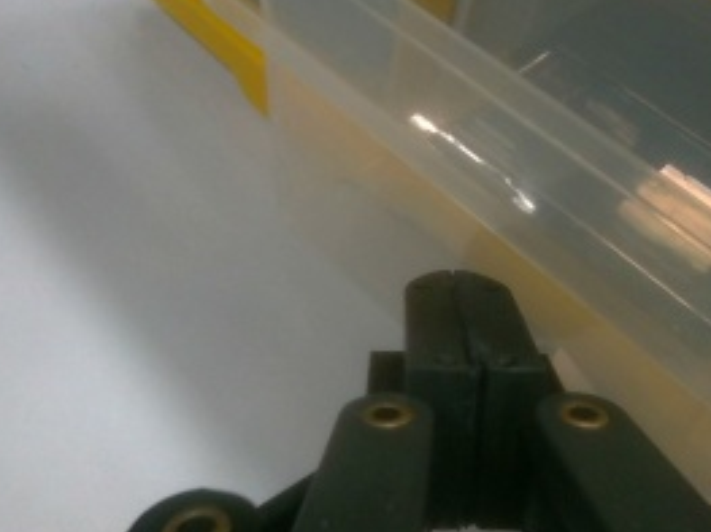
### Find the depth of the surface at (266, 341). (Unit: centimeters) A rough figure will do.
17 cm or so.

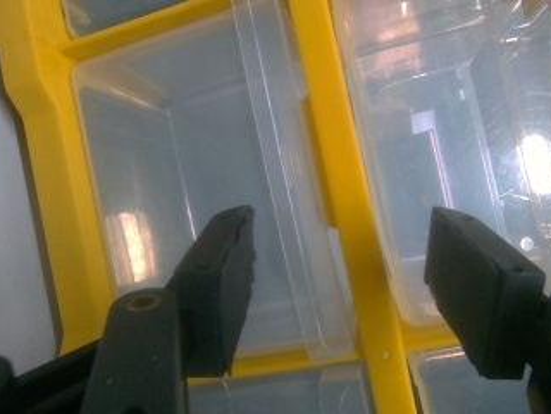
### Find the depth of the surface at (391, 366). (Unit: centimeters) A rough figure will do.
11 cm or so.

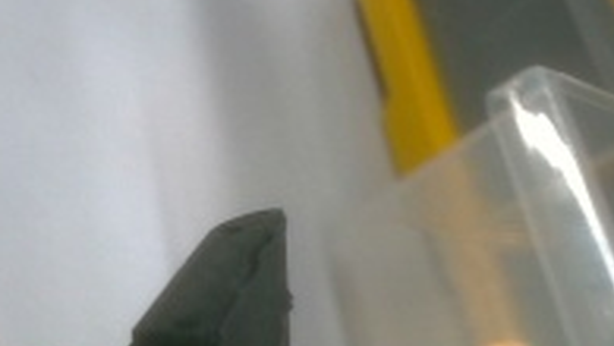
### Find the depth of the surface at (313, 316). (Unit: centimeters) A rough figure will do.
22 cm or so.

